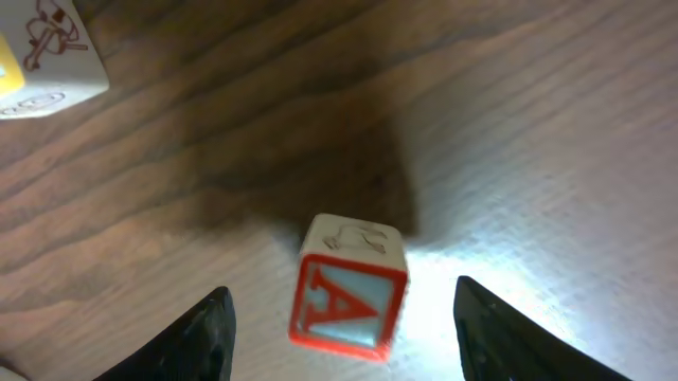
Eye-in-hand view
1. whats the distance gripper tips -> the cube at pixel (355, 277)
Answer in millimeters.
About 14 mm from the cube at pixel (355, 277).
